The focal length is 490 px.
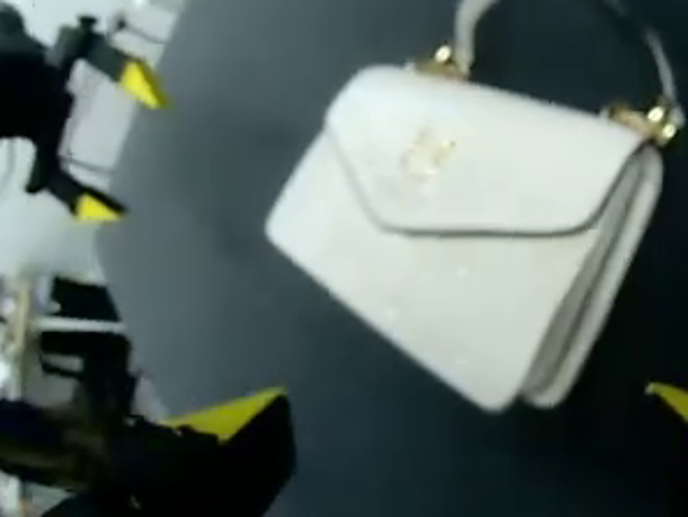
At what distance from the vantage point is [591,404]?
0.209 metres

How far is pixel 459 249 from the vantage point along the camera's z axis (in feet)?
0.710

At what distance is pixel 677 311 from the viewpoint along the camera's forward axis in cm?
18.5

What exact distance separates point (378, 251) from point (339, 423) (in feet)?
0.472

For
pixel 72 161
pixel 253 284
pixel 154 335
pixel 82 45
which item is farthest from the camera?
pixel 72 161

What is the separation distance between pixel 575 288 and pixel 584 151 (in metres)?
0.057

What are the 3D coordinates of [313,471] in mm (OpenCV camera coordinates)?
(-29, 156, 341)

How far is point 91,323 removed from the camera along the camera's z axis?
2576 millimetres

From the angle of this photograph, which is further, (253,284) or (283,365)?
(253,284)

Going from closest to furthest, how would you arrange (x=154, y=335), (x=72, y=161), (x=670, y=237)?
(x=670, y=237) < (x=154, y=335) < (x=72, y=161)

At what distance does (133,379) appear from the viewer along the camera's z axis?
281.3 centimetres

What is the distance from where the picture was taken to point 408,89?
0.266 meters

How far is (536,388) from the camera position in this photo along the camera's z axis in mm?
200

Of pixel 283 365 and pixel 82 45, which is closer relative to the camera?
pixel 82 45

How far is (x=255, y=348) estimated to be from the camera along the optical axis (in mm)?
418

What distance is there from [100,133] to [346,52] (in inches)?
89.30

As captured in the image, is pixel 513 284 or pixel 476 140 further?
pixel 476 140

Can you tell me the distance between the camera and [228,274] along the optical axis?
0.476m

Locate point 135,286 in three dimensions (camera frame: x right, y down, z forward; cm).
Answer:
(-31.2, 4.6, 68.5)

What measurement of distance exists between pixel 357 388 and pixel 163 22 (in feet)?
7.959

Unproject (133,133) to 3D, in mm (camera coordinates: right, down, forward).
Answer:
(-430, -231, 897)

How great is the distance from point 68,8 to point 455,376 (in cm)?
265.3

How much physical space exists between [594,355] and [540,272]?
0.065 metres
